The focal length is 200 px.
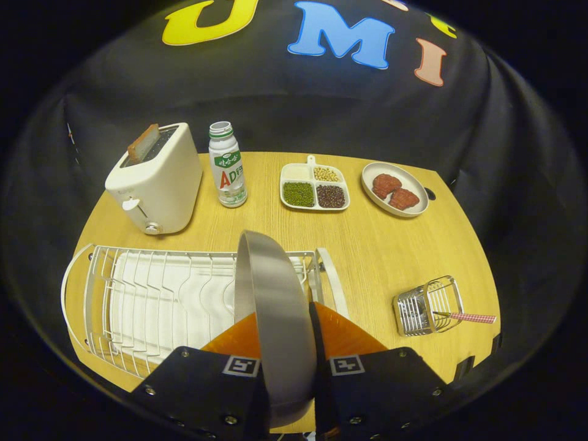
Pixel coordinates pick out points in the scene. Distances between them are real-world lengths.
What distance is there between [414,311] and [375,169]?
17.27 inches

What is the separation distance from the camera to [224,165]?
0.310 m

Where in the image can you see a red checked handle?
(467,317)

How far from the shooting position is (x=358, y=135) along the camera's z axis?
66.6cm

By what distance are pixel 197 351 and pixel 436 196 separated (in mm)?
711

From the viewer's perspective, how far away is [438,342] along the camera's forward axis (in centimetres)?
24.4

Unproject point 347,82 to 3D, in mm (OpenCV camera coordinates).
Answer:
(164, -504, 470)

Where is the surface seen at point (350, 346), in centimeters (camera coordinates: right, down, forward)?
(2.7, 6.9, 7.5)

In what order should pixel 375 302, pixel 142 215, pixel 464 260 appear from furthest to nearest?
pixel 464 260
pixel 375 302
pixel 142 215

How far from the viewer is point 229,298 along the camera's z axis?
10.99 inches

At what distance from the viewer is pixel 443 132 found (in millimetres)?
649

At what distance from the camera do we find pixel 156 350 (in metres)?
0.197

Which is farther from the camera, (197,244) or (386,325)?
(197,244)

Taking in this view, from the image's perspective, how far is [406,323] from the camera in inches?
10.12

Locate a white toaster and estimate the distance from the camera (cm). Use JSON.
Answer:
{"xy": [157, 180], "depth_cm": 24.1}

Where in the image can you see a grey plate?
(274, 306)

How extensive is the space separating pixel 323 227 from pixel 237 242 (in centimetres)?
17.4

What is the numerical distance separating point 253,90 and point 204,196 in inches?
15.15

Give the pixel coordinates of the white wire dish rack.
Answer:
[145,301]

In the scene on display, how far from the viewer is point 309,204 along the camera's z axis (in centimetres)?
42.2

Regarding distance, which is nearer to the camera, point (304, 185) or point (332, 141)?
point (304, 185)

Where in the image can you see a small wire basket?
[428,306]

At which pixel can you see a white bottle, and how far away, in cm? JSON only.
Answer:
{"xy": [226, 165], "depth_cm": 31.3}
